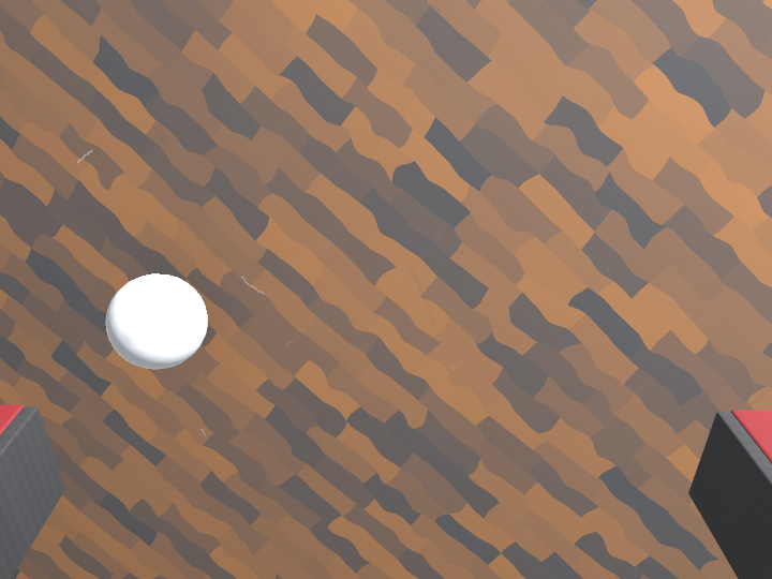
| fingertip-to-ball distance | 16.5 cm |
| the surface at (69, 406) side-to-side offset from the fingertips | 15.1 cm to the left |
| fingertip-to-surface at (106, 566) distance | 28.3 cm |
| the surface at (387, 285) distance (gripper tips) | 16.4 cm |
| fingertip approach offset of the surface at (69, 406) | 15.9 cm |
